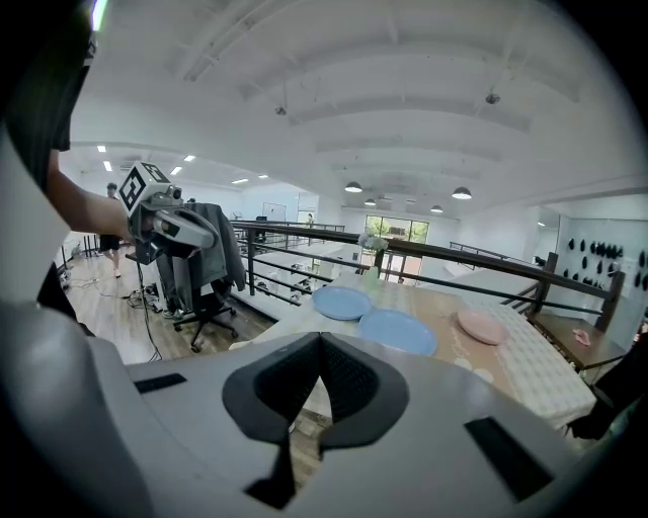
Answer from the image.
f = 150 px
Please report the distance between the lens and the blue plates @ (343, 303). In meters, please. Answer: Roughly 0.635 m
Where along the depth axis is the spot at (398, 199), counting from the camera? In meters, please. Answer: Roughly 5.652 m
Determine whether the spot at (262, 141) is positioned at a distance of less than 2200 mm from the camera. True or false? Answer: False
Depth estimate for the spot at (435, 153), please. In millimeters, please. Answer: Roughly 3003 mm
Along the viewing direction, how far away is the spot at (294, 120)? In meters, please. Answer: Roughly 2.863 m
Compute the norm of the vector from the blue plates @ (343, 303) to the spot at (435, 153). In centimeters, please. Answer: Roughly 475.5 cm
